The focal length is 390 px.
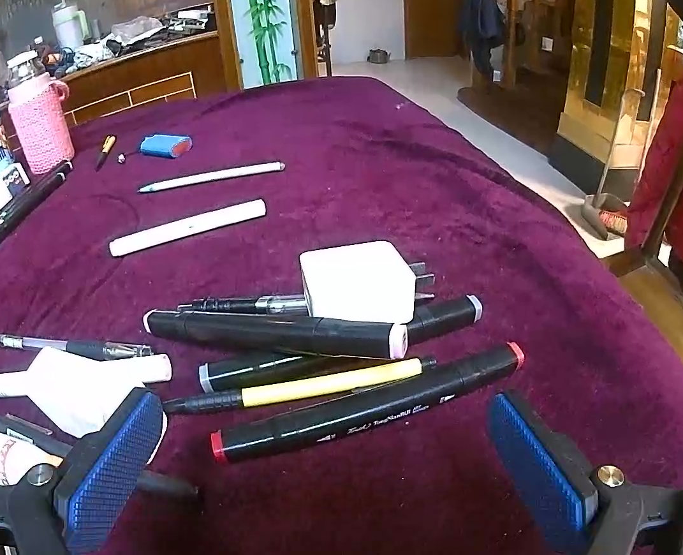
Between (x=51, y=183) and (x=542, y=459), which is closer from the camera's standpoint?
(x=542, y=459)

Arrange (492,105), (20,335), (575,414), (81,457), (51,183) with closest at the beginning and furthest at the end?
(81,457)
(575,414)
(20,335)
(51,183)
(492,105)

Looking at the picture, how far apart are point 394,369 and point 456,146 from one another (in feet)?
0.908

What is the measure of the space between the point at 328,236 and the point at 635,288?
677mm

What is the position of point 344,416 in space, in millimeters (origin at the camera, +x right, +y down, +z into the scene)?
(2, 57, 154)

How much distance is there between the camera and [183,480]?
5.57 inches

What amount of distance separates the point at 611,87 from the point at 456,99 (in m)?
1.728

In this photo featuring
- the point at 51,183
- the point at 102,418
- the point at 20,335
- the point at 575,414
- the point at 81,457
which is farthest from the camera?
the point at 51,183

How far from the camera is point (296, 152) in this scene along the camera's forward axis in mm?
388

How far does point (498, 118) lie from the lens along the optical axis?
2.513 m

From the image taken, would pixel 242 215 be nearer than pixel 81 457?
No

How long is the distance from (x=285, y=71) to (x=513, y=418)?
1405 millimetres

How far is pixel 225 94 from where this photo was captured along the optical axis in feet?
1.917

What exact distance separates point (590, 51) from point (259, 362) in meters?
2.164

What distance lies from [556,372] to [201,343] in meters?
0.182

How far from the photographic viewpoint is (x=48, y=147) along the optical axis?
0.413 metres

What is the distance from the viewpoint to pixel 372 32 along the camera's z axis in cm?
390.1

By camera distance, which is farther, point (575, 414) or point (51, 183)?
point (51, 183)

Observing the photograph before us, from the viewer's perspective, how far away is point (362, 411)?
0.155 metres

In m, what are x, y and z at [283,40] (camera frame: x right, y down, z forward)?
(-0.192, -0.818, 1.166)

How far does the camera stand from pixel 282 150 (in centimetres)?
39.4

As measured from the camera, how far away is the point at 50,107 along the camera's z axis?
0.391 m

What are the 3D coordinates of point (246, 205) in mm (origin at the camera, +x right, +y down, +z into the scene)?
(-72, -55, 290)
